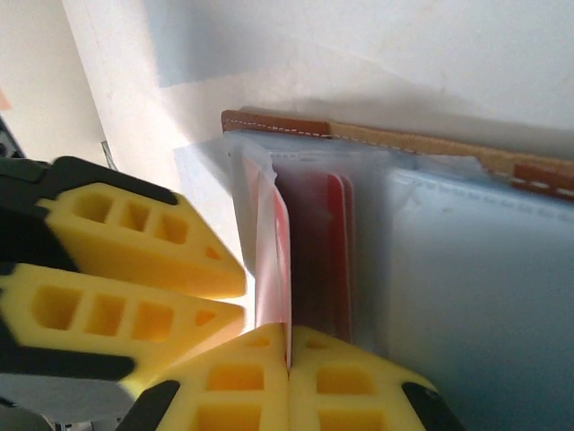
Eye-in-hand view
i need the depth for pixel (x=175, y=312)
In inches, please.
3.7 inches

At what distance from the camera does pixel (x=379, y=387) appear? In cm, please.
6.2 centimeters

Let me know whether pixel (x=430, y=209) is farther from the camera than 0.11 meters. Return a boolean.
False

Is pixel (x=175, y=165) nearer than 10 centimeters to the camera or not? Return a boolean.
False

